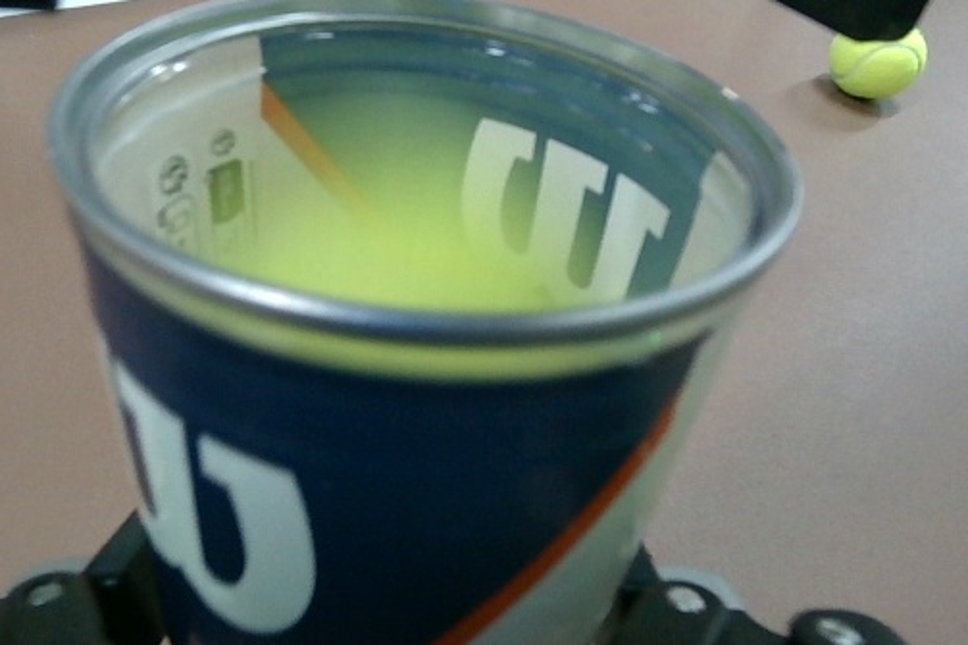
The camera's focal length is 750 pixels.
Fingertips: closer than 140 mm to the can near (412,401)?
yes
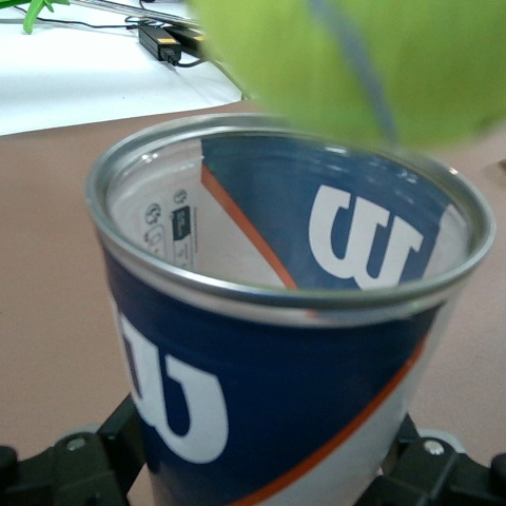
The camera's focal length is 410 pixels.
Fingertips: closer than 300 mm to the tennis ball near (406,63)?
yes
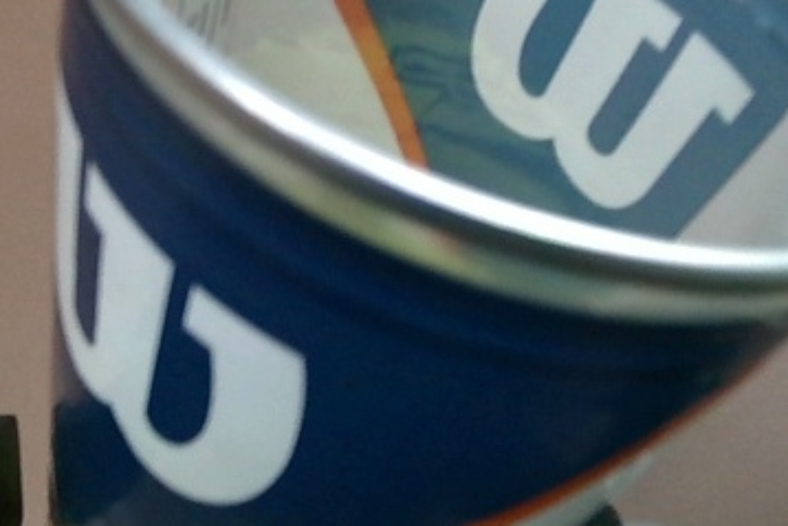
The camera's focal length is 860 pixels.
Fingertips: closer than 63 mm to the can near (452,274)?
no
